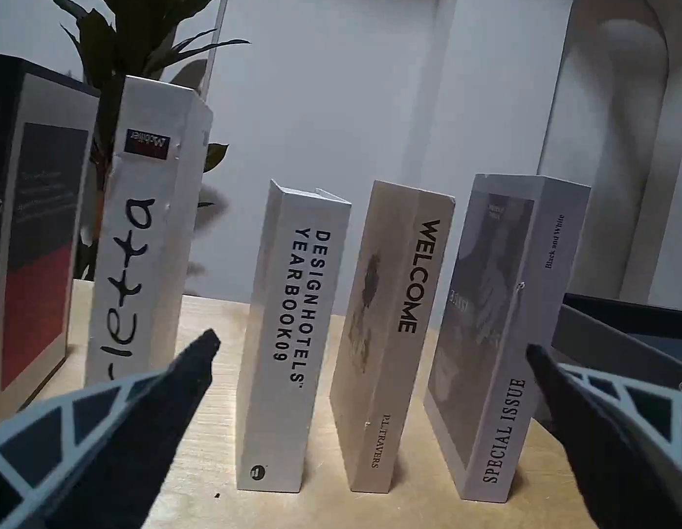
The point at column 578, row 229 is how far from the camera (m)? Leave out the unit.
0.342

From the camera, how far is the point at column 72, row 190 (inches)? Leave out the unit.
16.1

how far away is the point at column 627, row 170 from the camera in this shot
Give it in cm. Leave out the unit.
213.5

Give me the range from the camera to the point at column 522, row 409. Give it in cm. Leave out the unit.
36.8

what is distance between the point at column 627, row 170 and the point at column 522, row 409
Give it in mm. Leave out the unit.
2234

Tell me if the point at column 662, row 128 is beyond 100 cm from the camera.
yes

